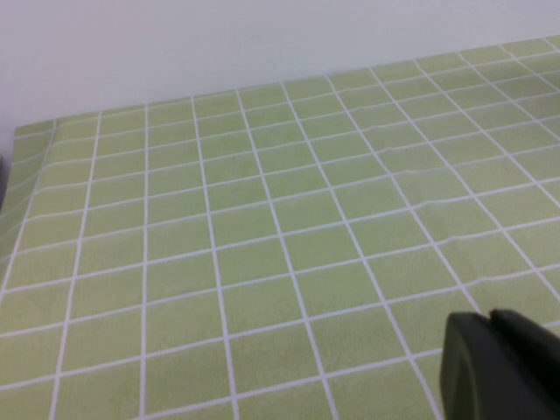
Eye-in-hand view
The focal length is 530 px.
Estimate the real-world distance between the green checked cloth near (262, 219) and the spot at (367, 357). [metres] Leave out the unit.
0.154
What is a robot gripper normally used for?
It is normally used for grasping and moving objects.
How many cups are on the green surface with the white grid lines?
There are zero cups on it.
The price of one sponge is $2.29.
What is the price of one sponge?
One sponge costs $2.29.
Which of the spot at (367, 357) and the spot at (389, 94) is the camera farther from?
spot at (389, 94)
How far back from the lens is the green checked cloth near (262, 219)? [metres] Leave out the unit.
0.432
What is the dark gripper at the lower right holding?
Nothing
